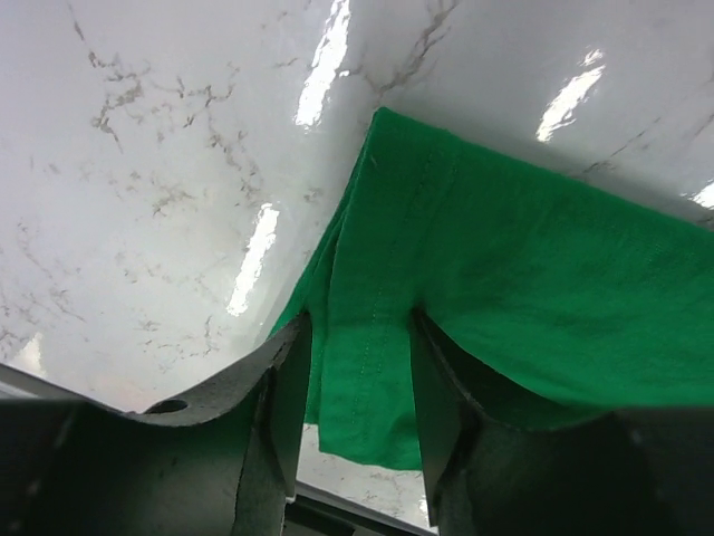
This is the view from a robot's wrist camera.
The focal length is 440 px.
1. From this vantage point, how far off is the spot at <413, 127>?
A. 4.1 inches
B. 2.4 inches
A
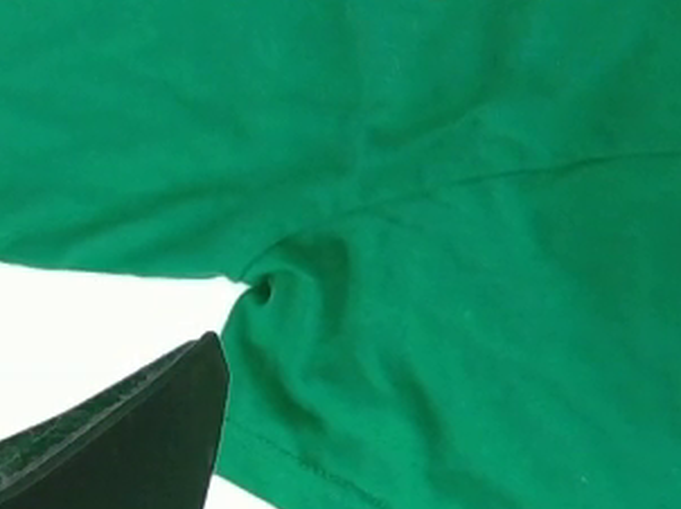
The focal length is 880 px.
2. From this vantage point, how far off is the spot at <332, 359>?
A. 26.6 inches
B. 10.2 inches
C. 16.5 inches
B
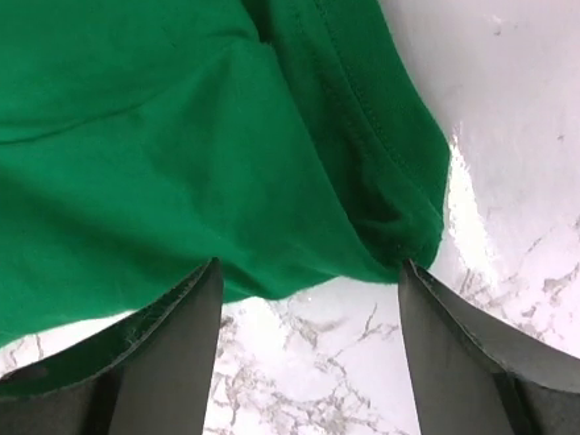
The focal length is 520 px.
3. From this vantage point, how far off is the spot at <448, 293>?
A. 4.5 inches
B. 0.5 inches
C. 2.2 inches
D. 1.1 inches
A
